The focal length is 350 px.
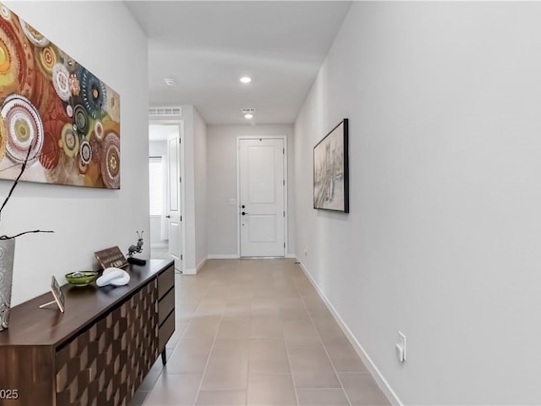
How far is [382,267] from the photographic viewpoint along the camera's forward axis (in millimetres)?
2073

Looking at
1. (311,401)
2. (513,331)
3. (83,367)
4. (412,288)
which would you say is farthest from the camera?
(311,401)

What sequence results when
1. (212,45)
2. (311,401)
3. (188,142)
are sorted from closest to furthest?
(311,401), (212,45), (188,142)

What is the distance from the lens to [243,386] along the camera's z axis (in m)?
2.17

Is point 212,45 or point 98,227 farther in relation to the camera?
point 212,45

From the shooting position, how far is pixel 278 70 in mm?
4055

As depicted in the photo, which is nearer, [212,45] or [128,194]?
[128,194]

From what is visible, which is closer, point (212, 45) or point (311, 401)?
point (311, 401)

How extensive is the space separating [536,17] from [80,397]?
6.10 feet

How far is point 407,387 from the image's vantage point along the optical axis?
1.75 metres

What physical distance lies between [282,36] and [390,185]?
1.99 metres

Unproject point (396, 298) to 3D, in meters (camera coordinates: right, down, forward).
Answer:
(0.68, 0.51, 1.88)

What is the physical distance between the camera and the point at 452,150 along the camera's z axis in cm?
131

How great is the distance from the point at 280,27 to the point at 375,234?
1991 millimetres

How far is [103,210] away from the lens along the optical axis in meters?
2.24

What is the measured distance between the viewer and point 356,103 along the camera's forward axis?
2606 millimetres

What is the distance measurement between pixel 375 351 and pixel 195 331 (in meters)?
1.60

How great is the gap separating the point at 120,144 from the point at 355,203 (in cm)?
178

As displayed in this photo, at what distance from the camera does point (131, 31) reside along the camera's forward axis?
2.77 metres

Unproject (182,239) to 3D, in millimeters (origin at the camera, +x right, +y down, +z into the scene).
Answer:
(-1427, 582, 5612)

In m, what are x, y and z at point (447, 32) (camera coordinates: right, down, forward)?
(0.68, -0.65, 1.33)

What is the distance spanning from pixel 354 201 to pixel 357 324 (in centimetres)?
94

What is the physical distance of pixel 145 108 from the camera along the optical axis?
122 inches
